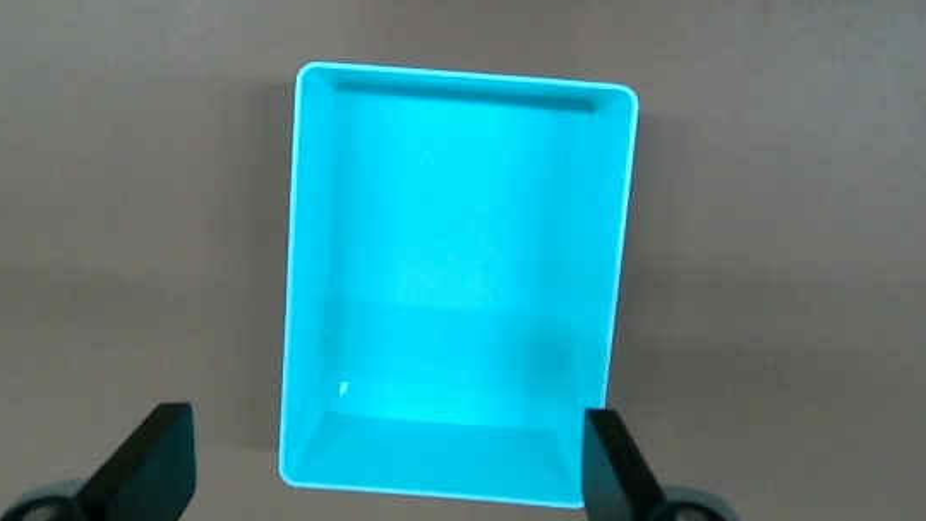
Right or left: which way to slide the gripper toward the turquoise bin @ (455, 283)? right
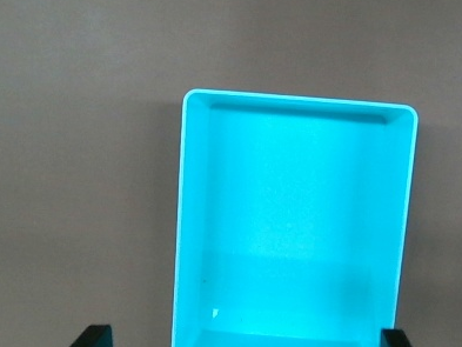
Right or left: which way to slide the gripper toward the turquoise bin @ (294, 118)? right
